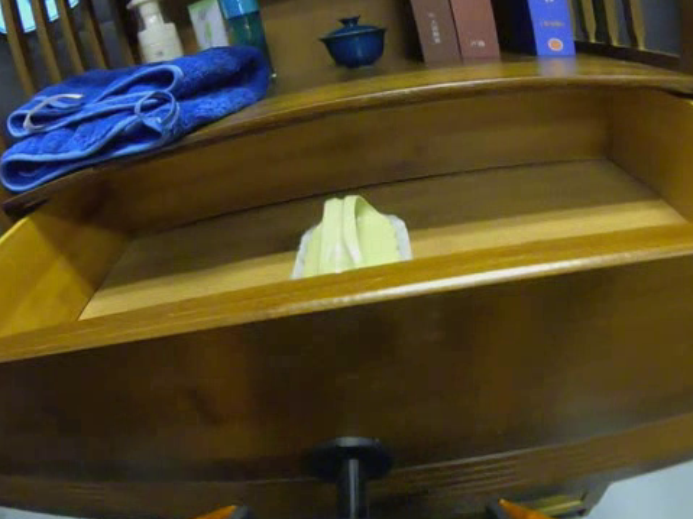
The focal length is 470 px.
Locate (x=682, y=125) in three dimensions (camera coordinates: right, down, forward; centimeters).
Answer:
(22.2, -11.6, 25.1)

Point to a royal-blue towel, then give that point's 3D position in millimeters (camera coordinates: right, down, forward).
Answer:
(129,110), at (-139, -115, 271)

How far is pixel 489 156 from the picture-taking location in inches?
15.61

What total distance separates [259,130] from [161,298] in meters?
0.160

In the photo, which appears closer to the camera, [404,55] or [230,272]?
[230,272]

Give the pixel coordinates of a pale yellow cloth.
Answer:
[349, 236]

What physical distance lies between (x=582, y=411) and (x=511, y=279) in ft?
0.189

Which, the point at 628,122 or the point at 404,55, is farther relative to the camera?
the point at 404,55

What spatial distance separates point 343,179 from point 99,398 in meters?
0.332

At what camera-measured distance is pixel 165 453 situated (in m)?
0.128

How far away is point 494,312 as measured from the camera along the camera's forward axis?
0.100m

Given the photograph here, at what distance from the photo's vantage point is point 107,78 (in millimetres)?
363

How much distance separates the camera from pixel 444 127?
0.382m

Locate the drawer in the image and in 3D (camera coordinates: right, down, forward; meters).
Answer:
(387, 354), at (0.009, 0.025, 0.106)

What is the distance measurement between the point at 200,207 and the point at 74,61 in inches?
10.06

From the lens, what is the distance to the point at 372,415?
11.6 cm

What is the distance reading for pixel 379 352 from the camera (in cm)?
10.6

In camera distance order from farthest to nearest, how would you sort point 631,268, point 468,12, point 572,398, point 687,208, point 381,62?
point 381,62, point 468,12, point 687,208, point 572,398, point 631,268

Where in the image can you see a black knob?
[349,470]

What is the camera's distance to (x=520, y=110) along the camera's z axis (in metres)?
0.367

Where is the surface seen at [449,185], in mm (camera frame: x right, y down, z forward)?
(85, -73, 387)
